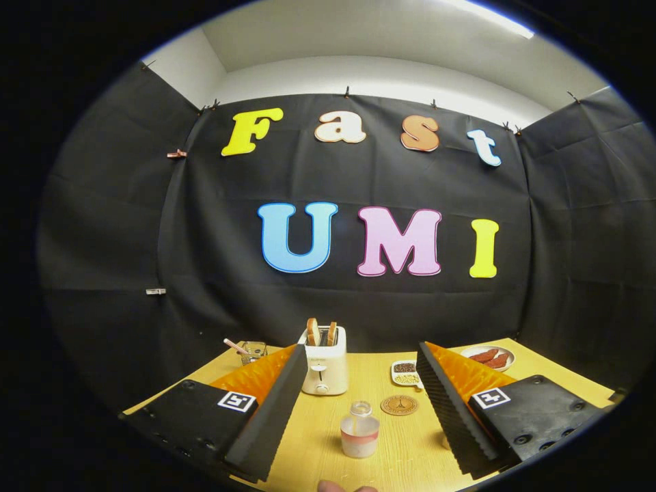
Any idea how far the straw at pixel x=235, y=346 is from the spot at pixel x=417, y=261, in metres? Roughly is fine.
Around 0.73 m.
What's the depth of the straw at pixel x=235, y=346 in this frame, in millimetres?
535 mm or so.
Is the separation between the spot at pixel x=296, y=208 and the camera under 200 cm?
Yes.
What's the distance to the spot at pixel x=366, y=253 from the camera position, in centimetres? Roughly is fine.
Close to 82 cm.
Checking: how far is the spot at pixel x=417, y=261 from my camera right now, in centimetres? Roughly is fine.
Approximately 82 cm.
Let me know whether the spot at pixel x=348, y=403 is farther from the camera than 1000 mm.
No.
